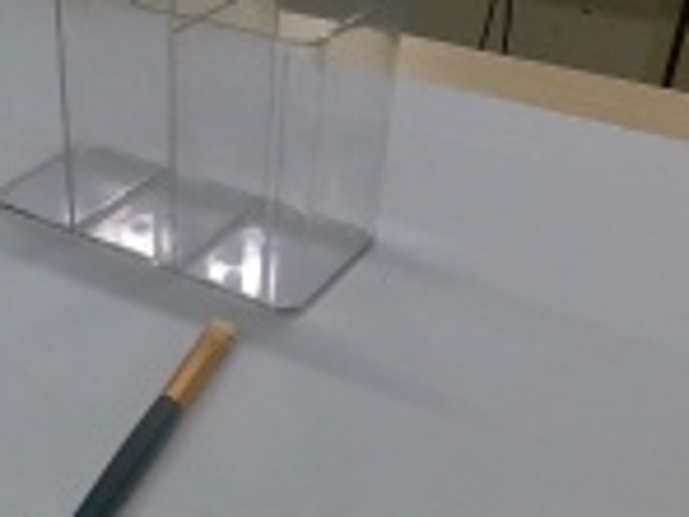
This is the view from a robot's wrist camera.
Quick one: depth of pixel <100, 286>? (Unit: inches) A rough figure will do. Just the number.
12

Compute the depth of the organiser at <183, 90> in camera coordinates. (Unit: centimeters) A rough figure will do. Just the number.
28

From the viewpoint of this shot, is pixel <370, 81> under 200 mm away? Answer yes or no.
No

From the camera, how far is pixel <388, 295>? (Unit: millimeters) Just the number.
317

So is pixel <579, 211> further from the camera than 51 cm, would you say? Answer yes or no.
No

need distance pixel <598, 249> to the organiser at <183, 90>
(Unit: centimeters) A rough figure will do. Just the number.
15

